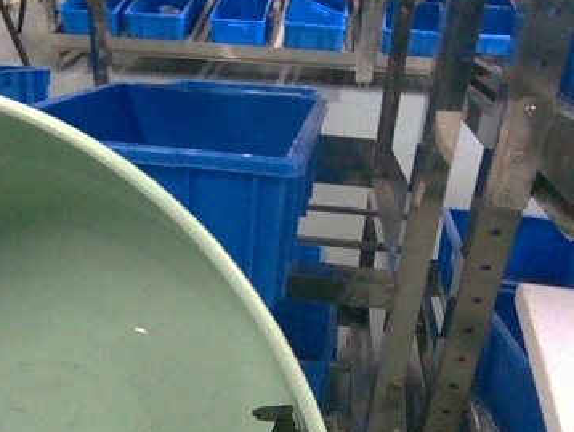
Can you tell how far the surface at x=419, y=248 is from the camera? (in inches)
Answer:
about 31 inches
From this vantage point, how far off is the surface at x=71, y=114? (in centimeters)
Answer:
about 90 centimeters
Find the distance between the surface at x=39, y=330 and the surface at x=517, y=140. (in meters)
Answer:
about 0.71 meters
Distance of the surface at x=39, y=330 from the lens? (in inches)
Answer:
about 5 inches
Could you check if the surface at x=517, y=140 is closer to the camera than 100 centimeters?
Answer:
yes
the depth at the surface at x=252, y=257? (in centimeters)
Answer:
about 66 centimeters
